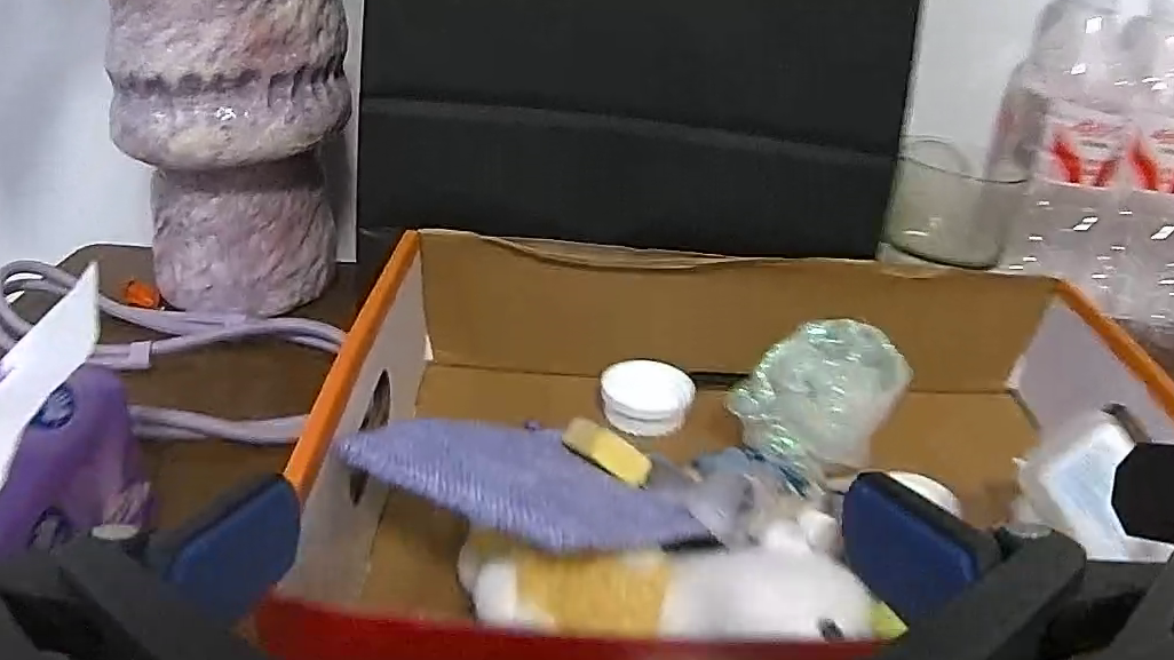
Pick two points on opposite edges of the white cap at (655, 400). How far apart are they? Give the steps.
True size ≈ 4.2 cm
Endpoints: (600, 400), (693, 400)
Size in pixels = 693 - 600 = 93 px
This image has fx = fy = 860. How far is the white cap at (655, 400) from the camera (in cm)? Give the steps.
Depth = focal length * true size / size in pixels = 860 * 4.2 / 93 = 38.8 cm
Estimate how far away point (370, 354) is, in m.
0.30
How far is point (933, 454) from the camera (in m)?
0.37
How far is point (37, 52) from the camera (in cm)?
49.8
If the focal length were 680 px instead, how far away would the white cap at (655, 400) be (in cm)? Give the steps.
Depth = focal length * true size / size in pixels = 680 * 4.2 / 93 = 30.7 cm
